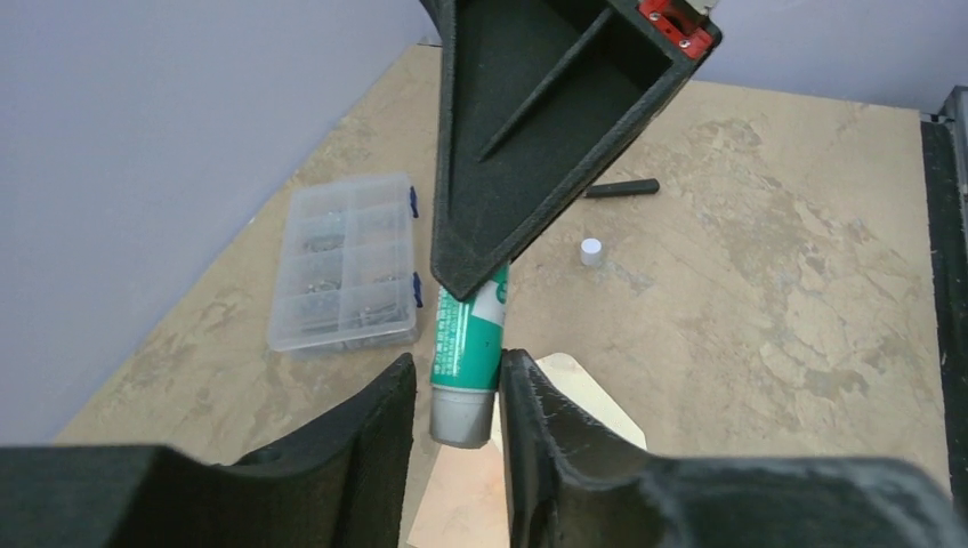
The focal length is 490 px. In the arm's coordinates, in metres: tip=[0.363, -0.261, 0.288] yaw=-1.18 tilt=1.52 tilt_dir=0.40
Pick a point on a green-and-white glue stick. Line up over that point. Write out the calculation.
Green-and-white glue stick: at (472, 319)
Where the gripper would land: (465, 358)
Gap right in the image ≈ 0.006 m
Gap up in the image ≈ 0.000 m
Image right, in the arm's axes = (cos(yaw), sin(yaw)) = (cos(-1.18), sin(-1.18)) = (0.381, -0.925)
Image up, in the arm's axes = (-sin(yaw), cos(yaw)) = (0.925, 0.381)
Move = gap right · image right + gap up · image up = 0.006 · (0.381, -0.925) + 0.000 · (0.925, 0.381) = (0.002, -0.006) m
Goal = tip + move = (0.363, -0.261) + (0.002, -0.006) = (0.365, -0.267) m
Distance to move = √(0.002² + (-0.006)²) = 0.006 m
Lined up before the move (within 0.02 m)? 0.006 < 0.02, so yes
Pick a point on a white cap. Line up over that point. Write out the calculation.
White cap: at (589, 244)
Where the gripper would land: (465, 358)
Gap right in the image ≈ 0.071 m
Gap up in the image ≈ 0.257 m
Image right, in the arm's axes = (cos(yaw), sin(yaw)) = (cos(-1.18), sin(-1.18)) = (0.381, -0.925)
Image up, in the arm's axes = (-sin(yaw), cos(yaw)) = (0.925, 0.381)
Move = gap right · image right + gap up · image up = 0.071 · (0.381, -0.925) + 0.257 · (0.925, 0.381) = (0.265, 0.032) m
Goal = tip + move = (0.363, -0.261) + (0.265, 0.032) = (0.628, -0.229) m
Distance to move = √(0.265² + 0.032²) = 0.267 m
Lined up before the move (within 0.02 m)? 0.267 ≥ 0.02, so no
